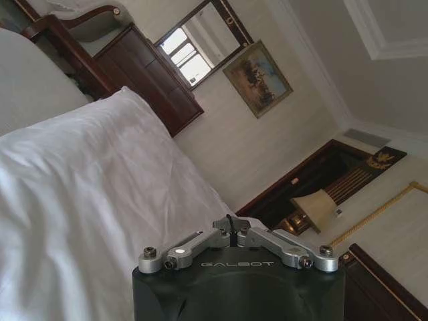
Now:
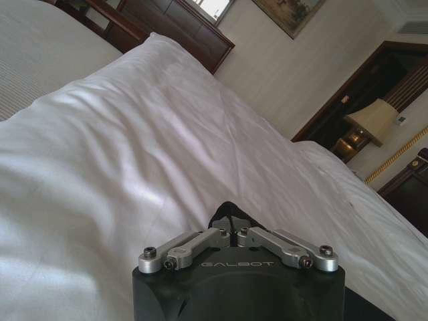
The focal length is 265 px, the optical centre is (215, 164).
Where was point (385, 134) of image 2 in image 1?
[323, 223]
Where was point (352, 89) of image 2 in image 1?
[301, 174]
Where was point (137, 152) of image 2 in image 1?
[30, 258]
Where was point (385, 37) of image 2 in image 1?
[333, 136]
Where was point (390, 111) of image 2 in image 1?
[330, 202]
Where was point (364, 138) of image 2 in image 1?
[305, 222]
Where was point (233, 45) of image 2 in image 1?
[202, 111]
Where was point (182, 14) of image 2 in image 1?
[161, 72]
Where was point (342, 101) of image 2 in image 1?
[292, 182]
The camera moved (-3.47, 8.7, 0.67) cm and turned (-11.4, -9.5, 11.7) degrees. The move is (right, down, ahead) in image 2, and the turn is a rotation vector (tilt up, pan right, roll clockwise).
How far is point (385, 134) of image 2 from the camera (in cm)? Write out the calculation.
In image 1: (323, 223)
Lens distortion: small
Corrected for the turn = (323, 223) rotated by (11.4, 9.5, -11.7) degrees = (381, 143)
Shift in y = 143 - 134 = 9 px, too small to triangulate
Depth ≈ 238.4 cm
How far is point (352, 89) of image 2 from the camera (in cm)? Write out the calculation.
In image 1: (301, 174)
Lens distortion: small
Corrected for the turn = (301, 174) rotated by (11.4, 9.5, -11.7) degrees = (350, 96)
Shift in y = 96 - 89 = 7 px, too small to triangulate
Depth ≈ 347.6 cm
